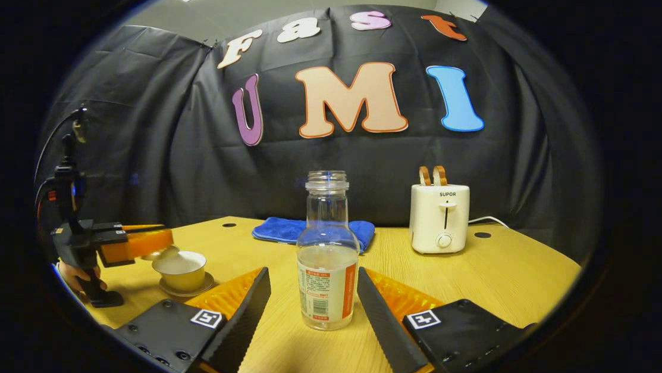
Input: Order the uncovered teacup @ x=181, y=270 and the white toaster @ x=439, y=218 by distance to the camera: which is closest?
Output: The uncovered teacup
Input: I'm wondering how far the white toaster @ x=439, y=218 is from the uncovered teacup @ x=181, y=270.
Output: 44.9 cm
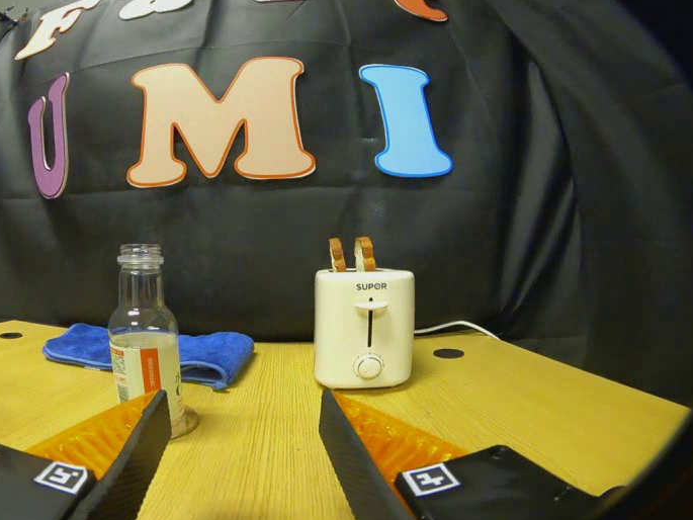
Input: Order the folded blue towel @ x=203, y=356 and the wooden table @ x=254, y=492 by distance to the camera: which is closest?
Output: The wooden table
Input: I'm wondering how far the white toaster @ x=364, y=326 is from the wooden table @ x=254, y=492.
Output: 23.1 cm
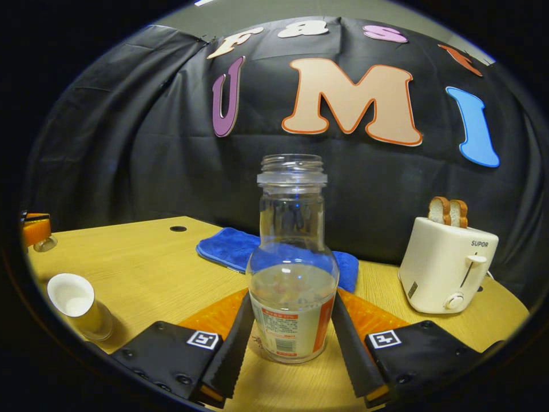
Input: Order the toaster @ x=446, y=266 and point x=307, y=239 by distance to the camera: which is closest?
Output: Point x=307, y=239
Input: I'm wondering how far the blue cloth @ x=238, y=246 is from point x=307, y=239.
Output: 33.9 cm
